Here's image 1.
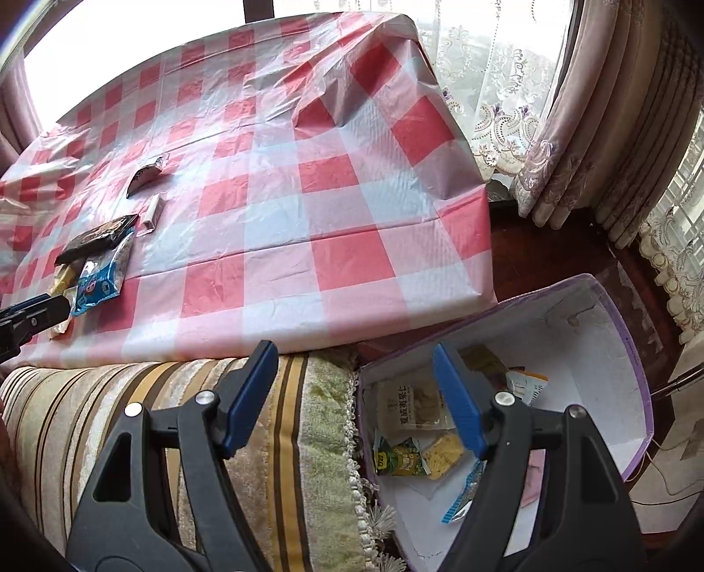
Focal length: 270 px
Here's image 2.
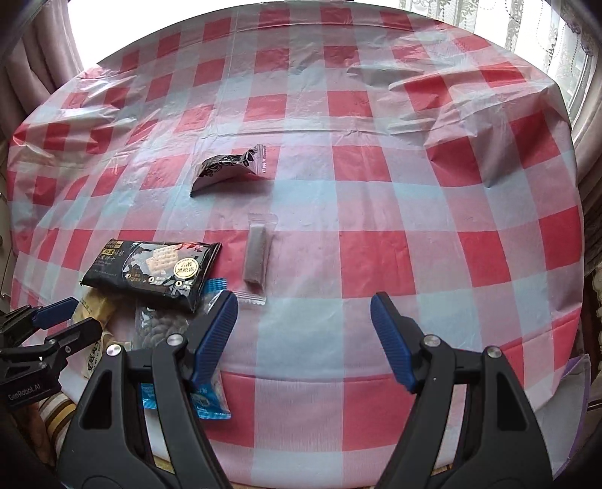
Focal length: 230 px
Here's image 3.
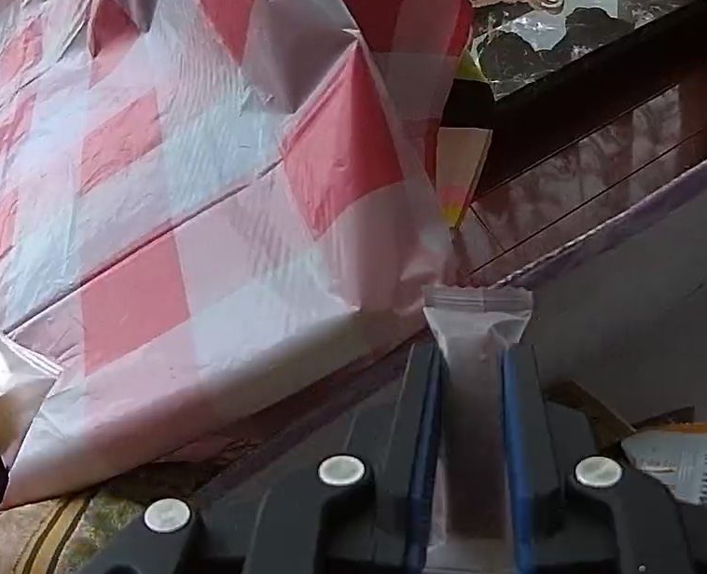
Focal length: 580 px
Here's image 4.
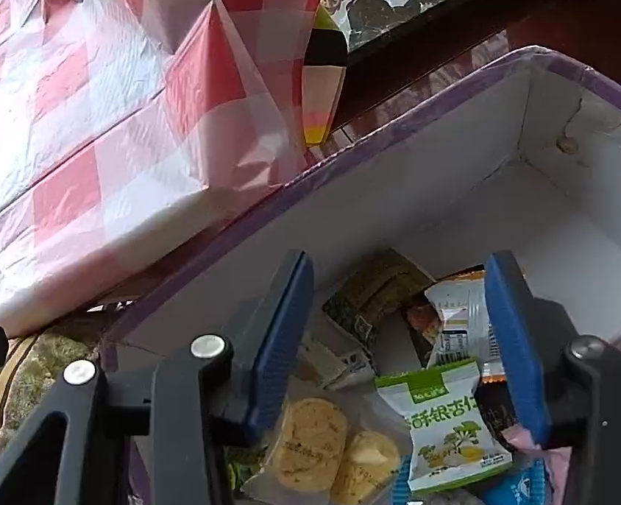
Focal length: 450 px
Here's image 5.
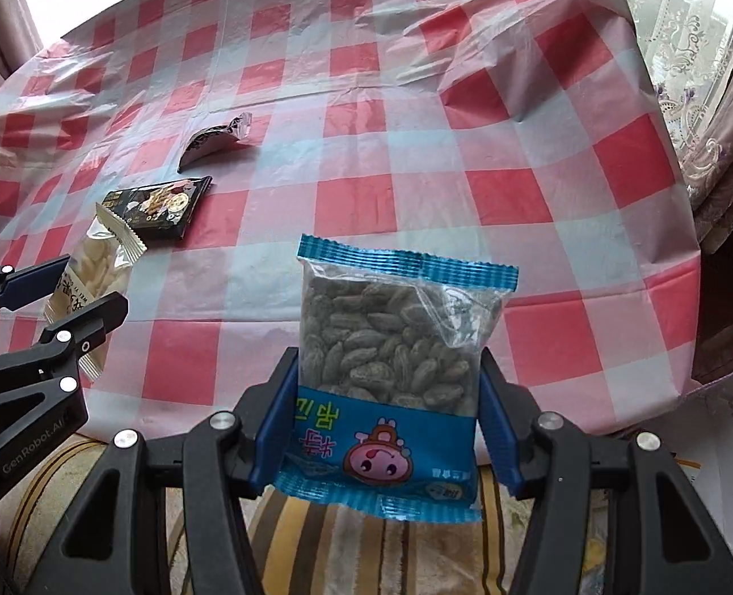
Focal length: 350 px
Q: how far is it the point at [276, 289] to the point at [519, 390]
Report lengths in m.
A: 0.160 m
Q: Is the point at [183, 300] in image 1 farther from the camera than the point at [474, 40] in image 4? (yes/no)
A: No
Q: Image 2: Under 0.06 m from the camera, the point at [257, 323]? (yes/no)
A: No
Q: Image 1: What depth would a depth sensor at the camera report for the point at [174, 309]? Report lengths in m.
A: 0.179 m
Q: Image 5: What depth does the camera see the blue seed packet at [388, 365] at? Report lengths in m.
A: 0.110 m
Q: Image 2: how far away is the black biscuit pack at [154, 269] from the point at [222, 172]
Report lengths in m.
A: 0.108 m
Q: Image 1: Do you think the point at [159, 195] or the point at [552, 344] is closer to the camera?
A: The point at [159, 195]
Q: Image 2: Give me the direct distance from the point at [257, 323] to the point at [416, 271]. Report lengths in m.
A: 0.122 m
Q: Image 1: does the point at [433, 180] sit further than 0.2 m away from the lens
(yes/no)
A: Yes
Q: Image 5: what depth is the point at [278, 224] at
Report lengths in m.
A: 0.236 m
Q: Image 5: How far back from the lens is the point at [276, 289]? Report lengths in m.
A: 0.212 m
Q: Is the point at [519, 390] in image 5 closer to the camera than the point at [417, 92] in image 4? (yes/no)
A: Yes
